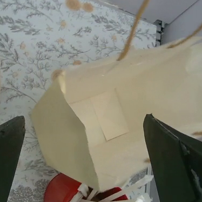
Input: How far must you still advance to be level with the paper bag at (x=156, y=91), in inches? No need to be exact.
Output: 7 in
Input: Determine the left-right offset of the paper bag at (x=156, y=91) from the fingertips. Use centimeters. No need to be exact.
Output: right: 13 cm
